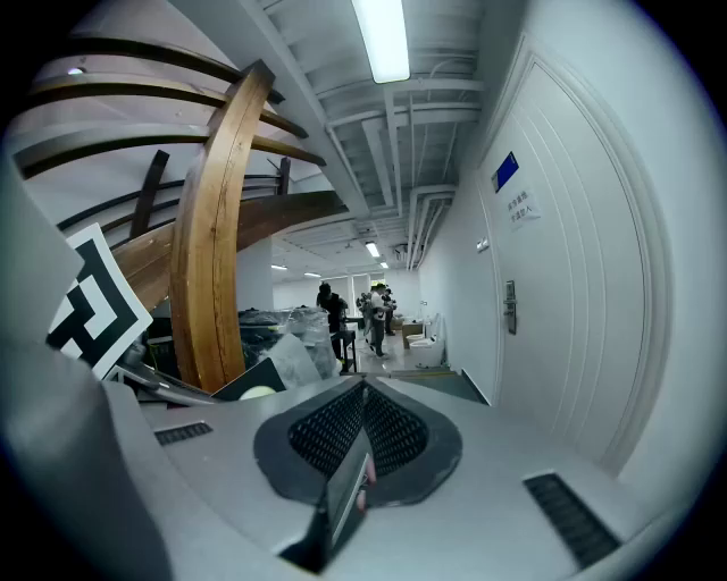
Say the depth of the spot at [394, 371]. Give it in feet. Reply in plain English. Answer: The distance between the camera and the spot at [394, 371] comes out to 8.7 ft.
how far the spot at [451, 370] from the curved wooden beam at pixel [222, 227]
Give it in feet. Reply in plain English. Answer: The distance separating the spot at [451, 370] and the curved wooden beam at pixel [222, 227] is roughly 10.3 ft.
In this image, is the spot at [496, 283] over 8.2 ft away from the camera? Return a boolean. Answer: False
